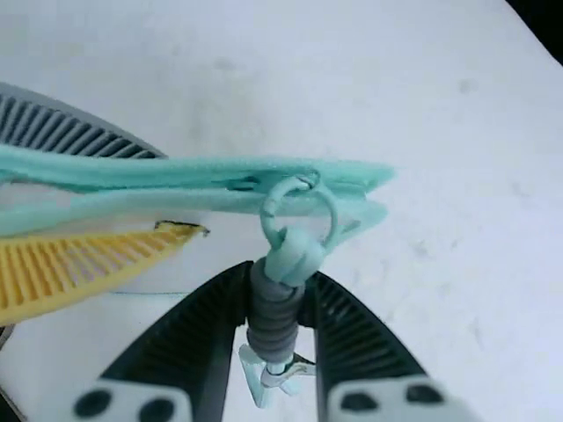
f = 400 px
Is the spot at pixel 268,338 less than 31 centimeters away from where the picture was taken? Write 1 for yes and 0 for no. 1
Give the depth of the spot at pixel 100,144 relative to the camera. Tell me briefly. Around 13.1 centimeters.
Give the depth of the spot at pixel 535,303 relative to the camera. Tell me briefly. Looks like 35.2 centimeters.
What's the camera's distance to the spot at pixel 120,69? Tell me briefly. Estimated at 31.0 centimeters.
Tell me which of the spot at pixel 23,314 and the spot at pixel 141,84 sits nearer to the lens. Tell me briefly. Looks like the spot at pixel 23,314.
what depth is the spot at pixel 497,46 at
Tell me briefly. 38.3 centimeters, roughly.
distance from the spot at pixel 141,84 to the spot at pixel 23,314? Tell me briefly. Looks like 24.7 centimeters.
